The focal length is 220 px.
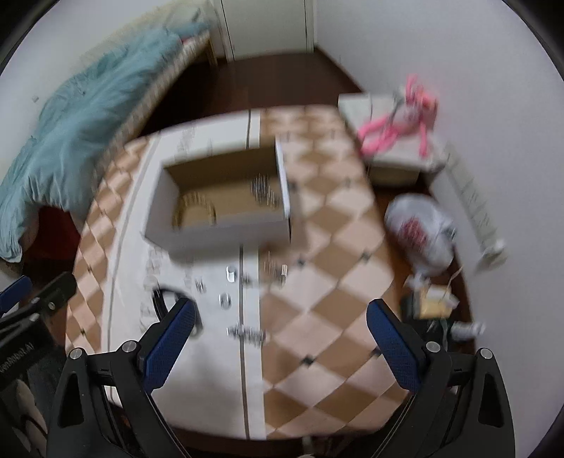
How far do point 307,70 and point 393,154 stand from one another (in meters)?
1.337

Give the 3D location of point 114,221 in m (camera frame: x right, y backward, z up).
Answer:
(-0.321, -0.329, 0.035)

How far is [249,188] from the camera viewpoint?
0.326 metres

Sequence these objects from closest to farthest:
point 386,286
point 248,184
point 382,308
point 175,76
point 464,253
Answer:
point 382,308, point 386,286, point 248,184, point 464,253, point 175,76

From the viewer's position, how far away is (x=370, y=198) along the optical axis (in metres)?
0.304

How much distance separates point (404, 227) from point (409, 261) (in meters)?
0.146

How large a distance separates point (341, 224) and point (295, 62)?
6.590 feet

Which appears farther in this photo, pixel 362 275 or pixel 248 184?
pixel 248 184

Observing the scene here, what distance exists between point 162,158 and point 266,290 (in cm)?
35.1

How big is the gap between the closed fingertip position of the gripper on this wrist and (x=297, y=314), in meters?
0.129

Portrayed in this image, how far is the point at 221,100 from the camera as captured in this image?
1.254 m

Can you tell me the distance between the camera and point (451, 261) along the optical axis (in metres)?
0.598

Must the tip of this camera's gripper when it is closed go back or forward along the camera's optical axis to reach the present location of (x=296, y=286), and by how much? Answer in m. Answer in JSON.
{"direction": "forward", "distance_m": 0.131}

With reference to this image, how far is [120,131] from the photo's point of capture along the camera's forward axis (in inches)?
19.57

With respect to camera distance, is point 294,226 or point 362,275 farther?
point 294,226

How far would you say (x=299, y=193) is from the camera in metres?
0.316

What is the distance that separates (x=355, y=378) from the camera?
206 millimetres

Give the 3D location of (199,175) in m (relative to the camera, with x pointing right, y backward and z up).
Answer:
(-0.125, -0.311, 0.099)

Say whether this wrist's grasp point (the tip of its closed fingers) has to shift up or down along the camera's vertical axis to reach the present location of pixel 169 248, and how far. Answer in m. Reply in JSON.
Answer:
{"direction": "up", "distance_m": 0.024}

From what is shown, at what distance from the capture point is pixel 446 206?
2.104 feet

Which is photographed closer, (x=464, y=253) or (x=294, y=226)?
(x=294, y=226)

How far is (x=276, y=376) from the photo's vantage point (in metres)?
0.216

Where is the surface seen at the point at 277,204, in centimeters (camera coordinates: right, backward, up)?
(-0.4, -30.8, 5.0)

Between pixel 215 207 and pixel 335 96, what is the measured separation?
1337 mm

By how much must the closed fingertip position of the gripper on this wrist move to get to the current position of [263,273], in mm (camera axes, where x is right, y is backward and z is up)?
(-22, -141, -6)

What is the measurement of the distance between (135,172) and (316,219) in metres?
0.394

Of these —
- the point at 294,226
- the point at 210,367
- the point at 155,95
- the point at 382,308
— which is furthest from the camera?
the point at 155,95
